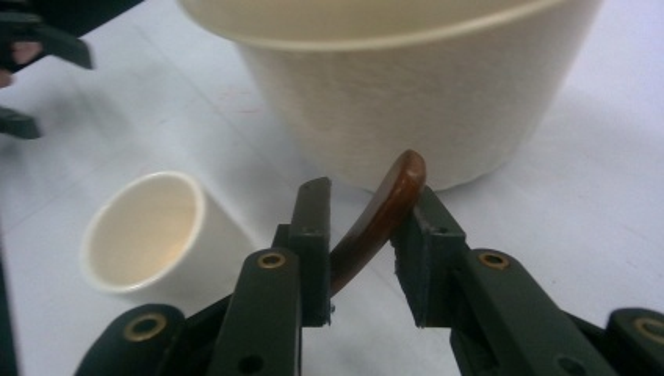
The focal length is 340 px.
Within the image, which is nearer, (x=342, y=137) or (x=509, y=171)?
(x=342, y=137)

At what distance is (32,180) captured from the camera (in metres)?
0.302

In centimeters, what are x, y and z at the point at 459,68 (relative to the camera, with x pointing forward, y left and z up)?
(11.4, -4.3, 4.0)

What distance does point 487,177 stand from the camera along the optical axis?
0.208 metres

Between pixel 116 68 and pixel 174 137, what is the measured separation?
0.152 metres

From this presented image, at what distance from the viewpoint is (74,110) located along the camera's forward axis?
0.346 metres

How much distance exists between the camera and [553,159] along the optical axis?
0.205 meters

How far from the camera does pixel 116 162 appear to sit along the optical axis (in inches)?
11.55

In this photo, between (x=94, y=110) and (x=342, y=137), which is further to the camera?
(x=94, y=110)

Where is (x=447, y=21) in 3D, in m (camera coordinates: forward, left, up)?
(0.088, -0.030, 0.043)

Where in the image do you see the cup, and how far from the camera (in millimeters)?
(147, 231), 191 millimeters

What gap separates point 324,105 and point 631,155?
185mm

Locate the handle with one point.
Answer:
(384, 210)

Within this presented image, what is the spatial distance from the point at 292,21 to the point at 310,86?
1.58 inches

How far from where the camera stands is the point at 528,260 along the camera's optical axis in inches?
7.02

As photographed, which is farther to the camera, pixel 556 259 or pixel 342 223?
pixel 342 223

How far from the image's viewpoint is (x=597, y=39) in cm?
24.5

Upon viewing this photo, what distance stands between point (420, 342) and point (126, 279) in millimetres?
149

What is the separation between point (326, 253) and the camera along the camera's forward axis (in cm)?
7.7
